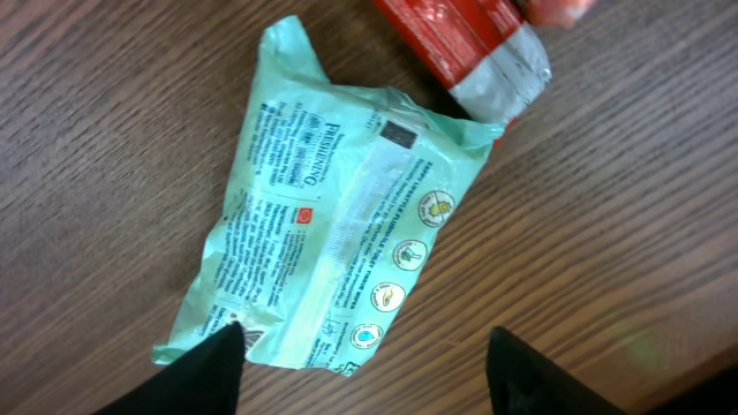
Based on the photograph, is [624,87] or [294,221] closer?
[294,221]

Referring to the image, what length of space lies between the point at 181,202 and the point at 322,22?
0.078 metres

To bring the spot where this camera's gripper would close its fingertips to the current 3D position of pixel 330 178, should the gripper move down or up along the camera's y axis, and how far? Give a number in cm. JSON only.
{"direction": "up", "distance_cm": 4.3}

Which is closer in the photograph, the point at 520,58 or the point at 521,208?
the point at 520,58

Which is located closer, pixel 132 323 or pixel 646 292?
pixel 132 323

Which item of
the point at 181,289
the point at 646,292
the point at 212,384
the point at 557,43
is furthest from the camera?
the point at 646,292

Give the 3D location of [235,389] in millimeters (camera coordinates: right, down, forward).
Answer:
(-31, 44, 90)

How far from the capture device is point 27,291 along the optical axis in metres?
0.139

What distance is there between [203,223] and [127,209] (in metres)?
0.026

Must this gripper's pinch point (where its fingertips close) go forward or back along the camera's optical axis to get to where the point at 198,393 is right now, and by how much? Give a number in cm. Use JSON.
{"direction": "back", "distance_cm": 2.4}

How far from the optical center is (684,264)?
190 millimetres

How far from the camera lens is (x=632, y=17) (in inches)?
5.08

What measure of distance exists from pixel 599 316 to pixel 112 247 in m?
0.230

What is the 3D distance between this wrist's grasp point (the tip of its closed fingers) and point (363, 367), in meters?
0.102

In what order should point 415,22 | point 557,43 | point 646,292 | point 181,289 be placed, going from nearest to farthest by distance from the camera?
point 415,22 → point 557,43 → point 181,289 → point 646,292

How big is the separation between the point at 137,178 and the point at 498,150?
0.131m

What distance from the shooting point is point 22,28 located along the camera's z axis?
0.104m

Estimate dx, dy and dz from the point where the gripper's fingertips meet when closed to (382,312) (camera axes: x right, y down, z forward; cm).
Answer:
(0.6, 0.3, 3.8)

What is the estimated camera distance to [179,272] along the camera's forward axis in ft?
0.479

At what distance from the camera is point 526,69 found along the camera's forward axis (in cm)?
11.3

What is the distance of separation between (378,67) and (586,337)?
184 mm

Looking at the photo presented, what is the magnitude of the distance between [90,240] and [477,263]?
0.154 m

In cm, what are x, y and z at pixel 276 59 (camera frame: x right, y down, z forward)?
(-2.3, -3.8, 9.5)

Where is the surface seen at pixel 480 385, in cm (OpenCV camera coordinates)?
(6.4, 10.0, 20.7)

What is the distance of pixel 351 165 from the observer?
10.5 centimetres

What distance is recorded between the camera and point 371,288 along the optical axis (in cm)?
12.7

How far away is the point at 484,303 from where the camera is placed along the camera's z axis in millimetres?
179
